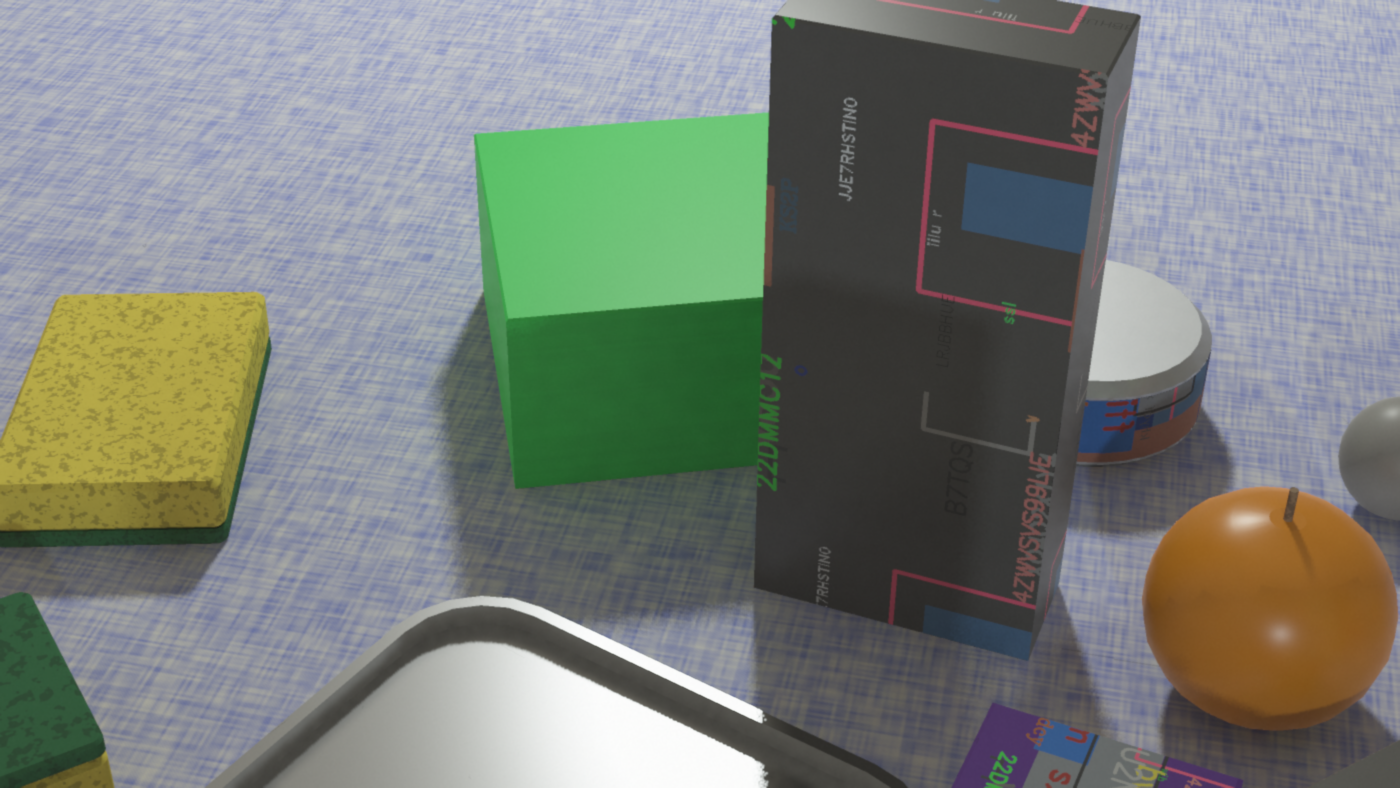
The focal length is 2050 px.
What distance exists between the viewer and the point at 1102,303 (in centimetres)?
70.0

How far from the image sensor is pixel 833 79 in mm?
523

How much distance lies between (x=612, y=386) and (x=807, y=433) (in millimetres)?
87

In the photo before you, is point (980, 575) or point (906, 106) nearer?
point (906, 106)

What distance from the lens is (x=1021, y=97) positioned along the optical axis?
0.505 m

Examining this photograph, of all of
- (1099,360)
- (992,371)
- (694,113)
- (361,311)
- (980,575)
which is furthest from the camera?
(694,113)

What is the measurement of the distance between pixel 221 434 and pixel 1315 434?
1.198ft

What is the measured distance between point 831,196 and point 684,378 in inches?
5.07

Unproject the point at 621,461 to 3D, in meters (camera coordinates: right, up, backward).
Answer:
(-0.026, -0.022, -0.670)

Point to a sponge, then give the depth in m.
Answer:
[134, 420], 0.658 m

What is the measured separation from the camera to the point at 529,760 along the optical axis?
0.566 metres

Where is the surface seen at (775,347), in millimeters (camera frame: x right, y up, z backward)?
(21, 13, -576)

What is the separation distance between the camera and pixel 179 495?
2.077 ft

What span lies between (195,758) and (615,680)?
4.70 inches

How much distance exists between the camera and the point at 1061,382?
1.793 feet

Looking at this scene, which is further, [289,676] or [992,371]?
[289,676]

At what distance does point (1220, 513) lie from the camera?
22.30 inches

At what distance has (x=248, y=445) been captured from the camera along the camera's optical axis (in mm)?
684
